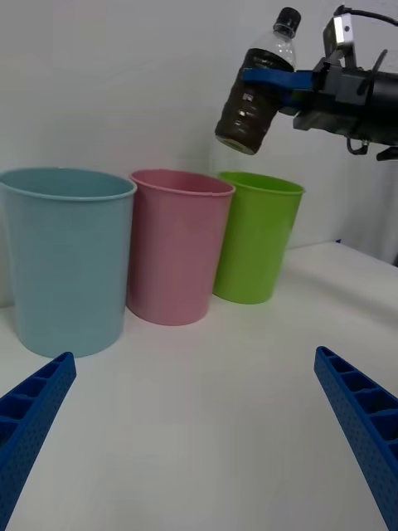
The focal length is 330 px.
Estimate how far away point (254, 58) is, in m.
0.370
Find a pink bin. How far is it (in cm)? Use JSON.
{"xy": [177, 249], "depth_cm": 45.4}
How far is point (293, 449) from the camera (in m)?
0.333
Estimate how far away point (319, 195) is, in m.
0.906
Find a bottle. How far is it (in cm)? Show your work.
Position in the image: (253, 100)
Endpoints: (234, 148), (292, 8)
Size in the image = √((292 - 234)² + (148 - 8)²) = 152 px
Real size ≈ 17.2 cm
Depth = focal length × real size / size in the image = 330 × 17.2 / 152 = 37.3 cm
